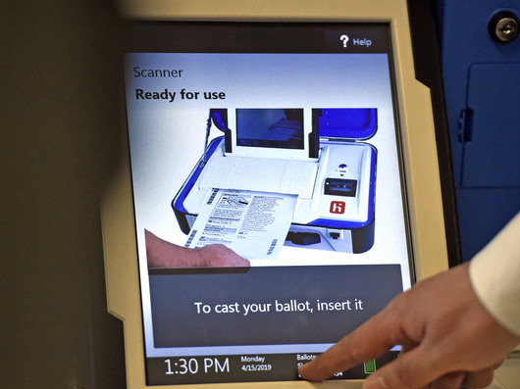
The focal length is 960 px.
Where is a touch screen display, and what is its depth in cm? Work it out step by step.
Position in the image: (262, 194)
Edges: (250, 379), (274, 26)
Apparent size = sqrt((274 - 250)^2 + (379 - 26)^2) = 354 px
True size ≈ 25.5 cm
Depth = focal length * true size / apparent size = 960 * 25.5 / 354 = 69.2 cm
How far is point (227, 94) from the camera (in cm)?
70.1
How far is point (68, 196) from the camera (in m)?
0.432
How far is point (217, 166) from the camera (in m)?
0.697
